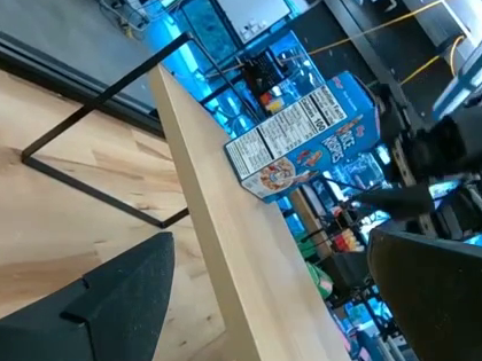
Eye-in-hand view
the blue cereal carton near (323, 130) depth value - 11 in
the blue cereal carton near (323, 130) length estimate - 4 in
